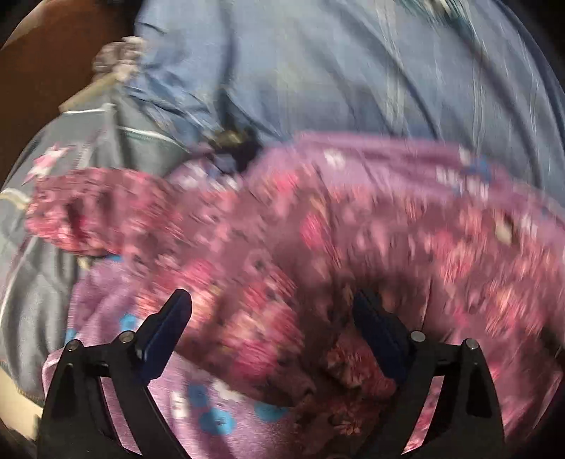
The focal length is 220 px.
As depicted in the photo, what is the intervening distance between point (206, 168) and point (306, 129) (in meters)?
0.145

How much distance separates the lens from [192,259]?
0.604 feet

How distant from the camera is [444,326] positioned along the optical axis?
120mm

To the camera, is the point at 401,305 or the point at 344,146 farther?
the point at 344,146

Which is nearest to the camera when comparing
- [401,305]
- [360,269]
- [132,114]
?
[401,305]

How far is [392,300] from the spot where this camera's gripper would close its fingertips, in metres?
0.096

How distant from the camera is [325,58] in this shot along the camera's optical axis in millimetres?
200

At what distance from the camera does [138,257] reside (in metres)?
0.182

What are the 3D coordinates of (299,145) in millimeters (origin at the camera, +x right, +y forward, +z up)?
(38, 276, 115)

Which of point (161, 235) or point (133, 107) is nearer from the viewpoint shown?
point (161, 235)

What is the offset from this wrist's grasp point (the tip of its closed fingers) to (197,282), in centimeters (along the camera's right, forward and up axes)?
(-6.0, 3.6, -0.8)

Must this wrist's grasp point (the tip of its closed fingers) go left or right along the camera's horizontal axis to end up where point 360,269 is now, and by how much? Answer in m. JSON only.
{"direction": "right", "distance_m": 0.072}

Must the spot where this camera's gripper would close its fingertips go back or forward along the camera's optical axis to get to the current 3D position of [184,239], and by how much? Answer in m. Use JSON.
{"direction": "forward", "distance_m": 0.070}

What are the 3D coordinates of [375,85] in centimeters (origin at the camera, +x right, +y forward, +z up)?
(12.7, 19.9, 17.8)

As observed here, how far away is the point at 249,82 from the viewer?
0.798 ft

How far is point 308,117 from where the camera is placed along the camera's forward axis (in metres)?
0.248

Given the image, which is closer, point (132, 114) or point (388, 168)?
point (388, 168)

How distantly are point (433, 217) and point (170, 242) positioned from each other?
28.2 centimetres

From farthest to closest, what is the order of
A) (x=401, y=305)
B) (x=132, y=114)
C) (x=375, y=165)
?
1. (x=132, y=114)
2. (x=375, y=165)
3. (x=401, y=305)

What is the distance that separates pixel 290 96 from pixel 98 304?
33.3 cm

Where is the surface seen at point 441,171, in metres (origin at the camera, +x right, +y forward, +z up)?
(0.211, 0.200, 0.074)

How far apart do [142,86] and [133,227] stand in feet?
0.898

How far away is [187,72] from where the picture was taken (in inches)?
9.55

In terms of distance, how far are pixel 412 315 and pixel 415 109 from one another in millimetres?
238

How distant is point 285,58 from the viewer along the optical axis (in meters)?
0.214

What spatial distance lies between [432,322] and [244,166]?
0.274m

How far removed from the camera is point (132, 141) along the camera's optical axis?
25.8 centimetres
